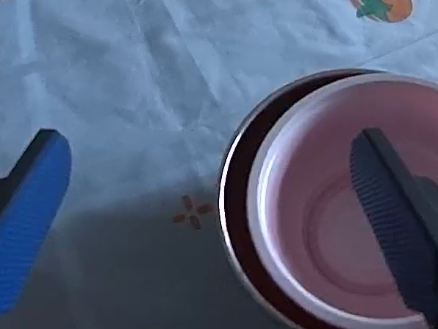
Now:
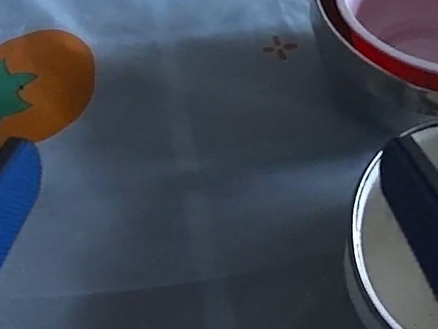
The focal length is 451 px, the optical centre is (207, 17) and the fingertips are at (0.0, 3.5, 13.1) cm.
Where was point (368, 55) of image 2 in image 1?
[281, 308]
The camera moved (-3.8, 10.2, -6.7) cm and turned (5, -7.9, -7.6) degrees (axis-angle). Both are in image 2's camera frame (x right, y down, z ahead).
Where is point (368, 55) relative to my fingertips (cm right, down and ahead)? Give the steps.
In image 1: (281, 308)
Lens distortion: too large to triangulate
Depth by eye ≈ 18.9 cm
Right of the camera ≈ 7.1 cm
Down from the camera ≈ 1.7 cm
Offset = (right, down, depth) - fingertips = (7.1, 1.7, 18.9) - (0.0, 3.5, 13.1) = (7.1, -1.8, 5.8) cm
Between the fingers? no
